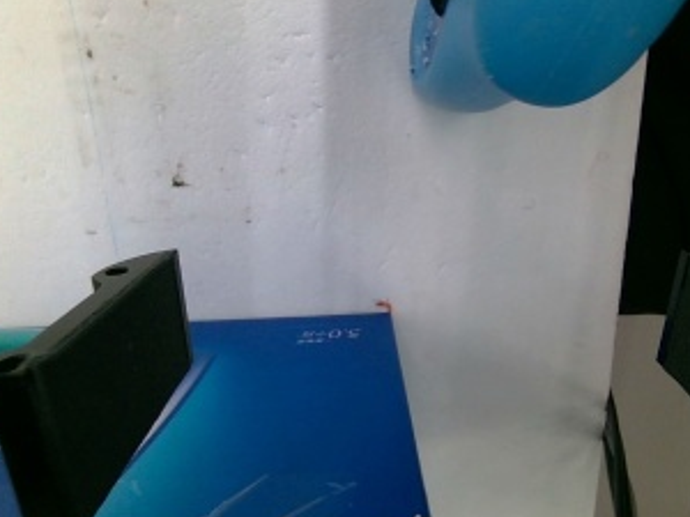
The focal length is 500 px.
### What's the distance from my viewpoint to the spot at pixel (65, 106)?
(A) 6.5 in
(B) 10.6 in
(B)

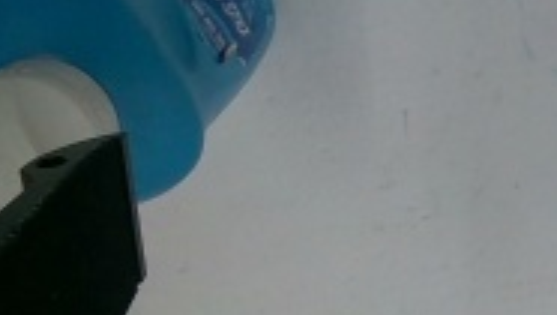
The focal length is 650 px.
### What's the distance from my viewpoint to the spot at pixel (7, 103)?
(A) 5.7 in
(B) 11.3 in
(A)

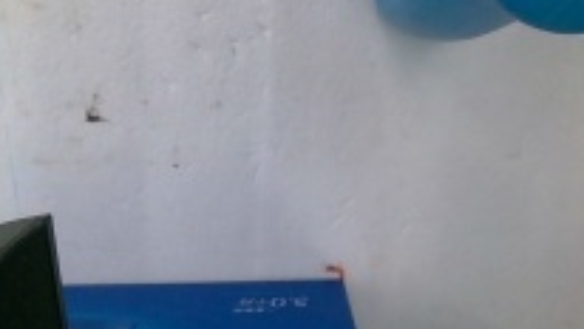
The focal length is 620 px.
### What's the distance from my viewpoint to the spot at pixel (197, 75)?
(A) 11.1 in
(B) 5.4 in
(A)

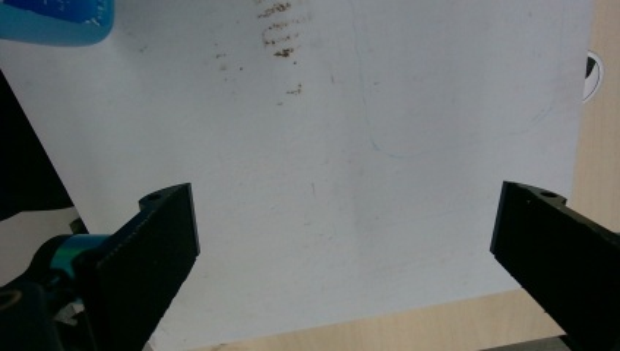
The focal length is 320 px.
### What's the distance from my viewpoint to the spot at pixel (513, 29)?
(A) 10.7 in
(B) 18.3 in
(A)

